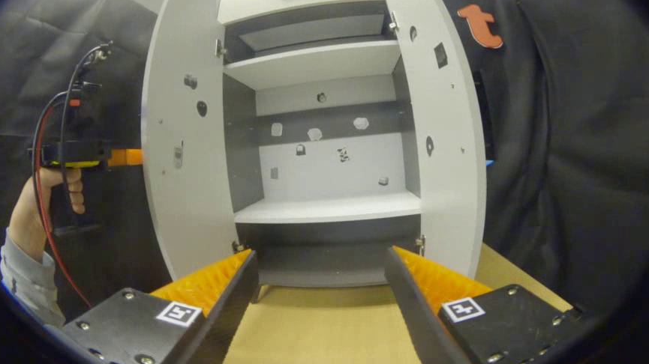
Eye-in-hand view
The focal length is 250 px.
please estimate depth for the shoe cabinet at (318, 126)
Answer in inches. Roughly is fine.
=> 31
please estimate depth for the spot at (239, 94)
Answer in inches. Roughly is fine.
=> 26
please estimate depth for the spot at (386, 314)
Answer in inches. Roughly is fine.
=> 21
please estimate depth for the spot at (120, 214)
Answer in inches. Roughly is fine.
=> 23
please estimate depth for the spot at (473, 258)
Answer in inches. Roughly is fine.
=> 11
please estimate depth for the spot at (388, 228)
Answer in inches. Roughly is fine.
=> 34
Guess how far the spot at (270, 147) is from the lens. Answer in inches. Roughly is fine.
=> 32
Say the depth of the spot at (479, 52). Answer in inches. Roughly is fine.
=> 28
